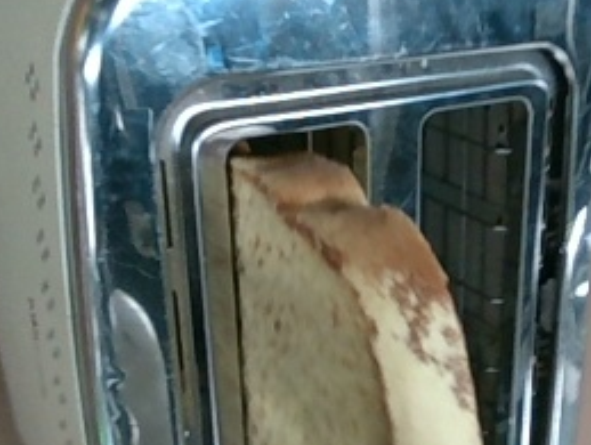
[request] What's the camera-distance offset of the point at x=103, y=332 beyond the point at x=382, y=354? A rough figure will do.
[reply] Close to 0.05 m.
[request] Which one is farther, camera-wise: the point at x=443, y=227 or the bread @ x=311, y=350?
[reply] The point at x=443, y=227 is the farther one.
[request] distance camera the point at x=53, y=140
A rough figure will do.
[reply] The point at x=53, y=140 sits about 0.19 m away.
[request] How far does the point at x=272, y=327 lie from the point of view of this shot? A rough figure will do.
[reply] It's about 0.19 m away.
